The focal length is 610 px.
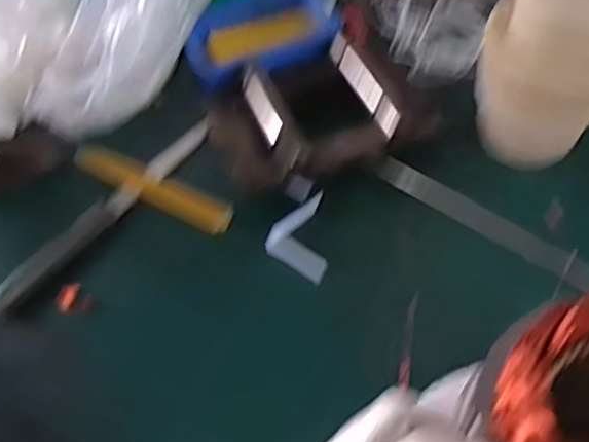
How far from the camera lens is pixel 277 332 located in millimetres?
554

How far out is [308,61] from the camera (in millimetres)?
582

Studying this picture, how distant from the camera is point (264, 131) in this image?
20.94 inches

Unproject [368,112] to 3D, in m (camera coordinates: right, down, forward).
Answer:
(0.066, -0.097, 0.542)

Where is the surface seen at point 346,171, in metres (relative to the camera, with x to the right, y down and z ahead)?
(0.046, -0.044, 0.532)

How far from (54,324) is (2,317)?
0.138 ft

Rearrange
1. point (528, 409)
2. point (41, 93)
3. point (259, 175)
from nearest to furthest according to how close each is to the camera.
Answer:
point (528, 409) < point (259, 175) < point (41, 93)

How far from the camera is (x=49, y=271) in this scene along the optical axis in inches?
19.90

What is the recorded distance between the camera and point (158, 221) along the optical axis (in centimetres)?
53.7

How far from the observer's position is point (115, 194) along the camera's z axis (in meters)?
0.550

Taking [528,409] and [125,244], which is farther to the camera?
[125,244]

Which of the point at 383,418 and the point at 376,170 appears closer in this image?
the point at 383,418

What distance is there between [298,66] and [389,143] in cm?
12.1

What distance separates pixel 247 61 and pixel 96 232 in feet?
0.685

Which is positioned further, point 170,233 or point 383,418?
point 170,233

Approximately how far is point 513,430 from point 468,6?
551mm

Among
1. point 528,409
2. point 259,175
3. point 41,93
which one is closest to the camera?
point 528,409

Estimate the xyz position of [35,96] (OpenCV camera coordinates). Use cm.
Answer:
(-25.3, -12.2, 59.6)

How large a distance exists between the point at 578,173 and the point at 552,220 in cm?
5.6

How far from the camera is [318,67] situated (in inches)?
22.78

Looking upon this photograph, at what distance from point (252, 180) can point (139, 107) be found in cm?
14.3

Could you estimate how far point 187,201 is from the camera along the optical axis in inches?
21.63

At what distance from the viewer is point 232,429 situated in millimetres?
554
